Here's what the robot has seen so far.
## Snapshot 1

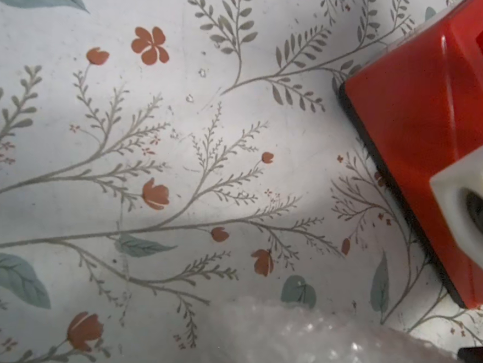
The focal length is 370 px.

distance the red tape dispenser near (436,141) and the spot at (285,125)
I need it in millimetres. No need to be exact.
74
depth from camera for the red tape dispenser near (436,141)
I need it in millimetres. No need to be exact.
183
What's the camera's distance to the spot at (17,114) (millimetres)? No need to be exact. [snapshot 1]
132
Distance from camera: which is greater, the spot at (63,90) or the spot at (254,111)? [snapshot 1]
spot at (254,111)
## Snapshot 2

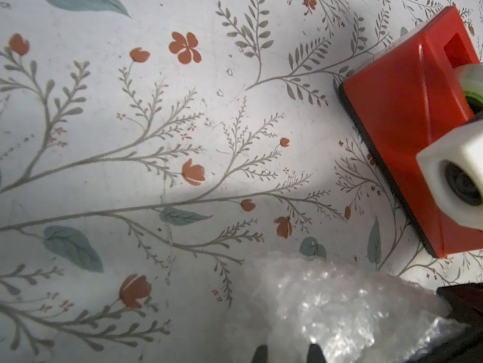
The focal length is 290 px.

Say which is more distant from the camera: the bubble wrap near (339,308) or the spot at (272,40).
spot at (272,40)
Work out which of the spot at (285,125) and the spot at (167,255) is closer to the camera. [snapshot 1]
spot at (167,255)
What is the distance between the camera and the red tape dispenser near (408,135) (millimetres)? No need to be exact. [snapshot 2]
178
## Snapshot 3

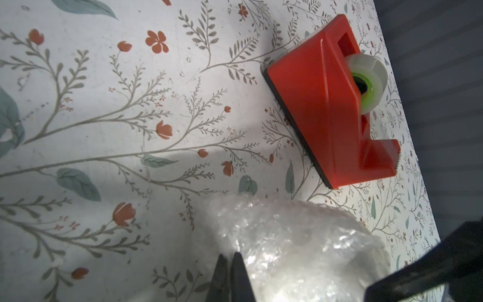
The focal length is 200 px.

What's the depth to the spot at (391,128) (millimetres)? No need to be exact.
440
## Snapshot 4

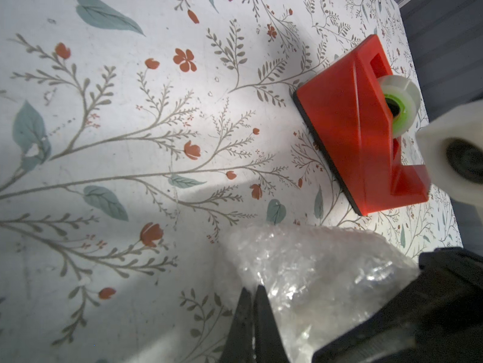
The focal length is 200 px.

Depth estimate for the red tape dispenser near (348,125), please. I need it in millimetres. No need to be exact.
178
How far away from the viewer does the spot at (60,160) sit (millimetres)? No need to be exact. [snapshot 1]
135
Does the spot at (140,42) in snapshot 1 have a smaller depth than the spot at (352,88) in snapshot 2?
Yes
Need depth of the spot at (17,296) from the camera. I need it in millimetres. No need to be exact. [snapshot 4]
86
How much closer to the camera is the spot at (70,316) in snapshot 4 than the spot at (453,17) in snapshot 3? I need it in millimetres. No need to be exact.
375
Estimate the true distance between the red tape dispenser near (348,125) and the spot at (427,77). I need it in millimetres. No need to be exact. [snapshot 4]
525
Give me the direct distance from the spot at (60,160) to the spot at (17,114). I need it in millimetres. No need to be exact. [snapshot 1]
20
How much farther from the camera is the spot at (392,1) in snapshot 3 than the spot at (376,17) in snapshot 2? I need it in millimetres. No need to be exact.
286
